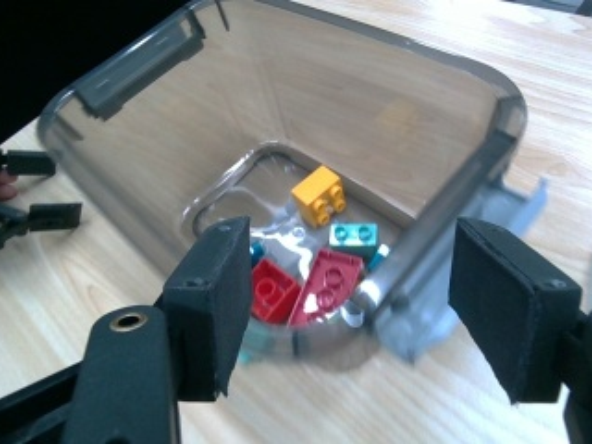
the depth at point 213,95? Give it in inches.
12.7 in
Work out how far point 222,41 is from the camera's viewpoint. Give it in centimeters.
29.9 cm
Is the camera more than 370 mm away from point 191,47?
no
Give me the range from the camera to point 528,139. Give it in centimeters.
30.6 cm
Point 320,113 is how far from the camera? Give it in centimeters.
30.6 cm
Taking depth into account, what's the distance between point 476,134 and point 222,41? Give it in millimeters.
197 mm
